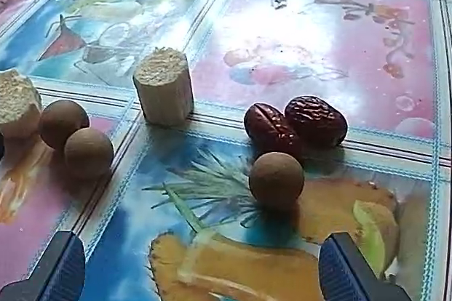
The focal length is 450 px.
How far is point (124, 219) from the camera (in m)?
0.184
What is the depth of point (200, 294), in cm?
15.6
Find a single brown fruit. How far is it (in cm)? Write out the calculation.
Pixel: (276, 180)
Endpoints: (267, 213), (284, 153)
Size in the image = √((284 - 267)² + (213 - 153)²) = 62 px
Actual size ≈ 2.4 cm
Distance = focal length · actual size / size in the image = 450 · 2.4 / 62 = 17.4 cm
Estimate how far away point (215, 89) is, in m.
0.228
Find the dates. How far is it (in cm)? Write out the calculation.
Pixel: (296, 124)
Endpoints: (289, 101), (342, 143)
Size in the image = √((342 - 289)² + (143 - 101)²) = 68 px
Actual size ≈ 2.9 cm
Distance = focal length · actual size / size in the image = 450 · 2.9 / 68 = 19.2 cm
